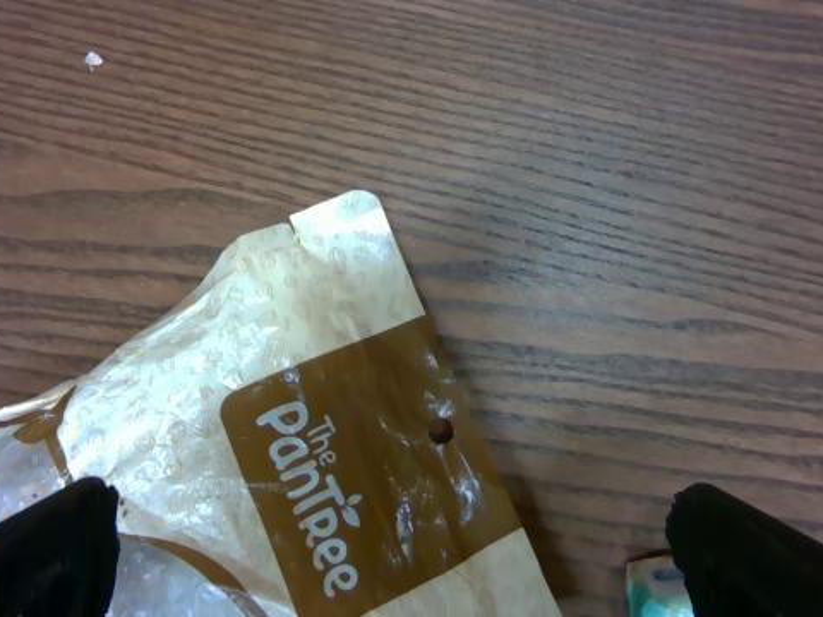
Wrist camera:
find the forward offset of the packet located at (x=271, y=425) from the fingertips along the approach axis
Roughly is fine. 0.05 m from the fingertips.
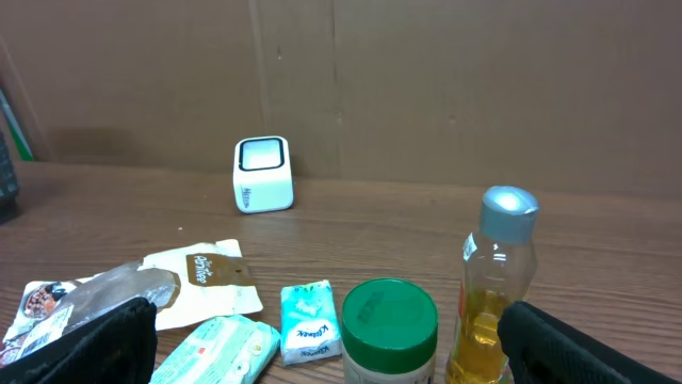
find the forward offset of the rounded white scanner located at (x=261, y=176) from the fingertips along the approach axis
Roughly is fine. 0.41 m from the fingertips.
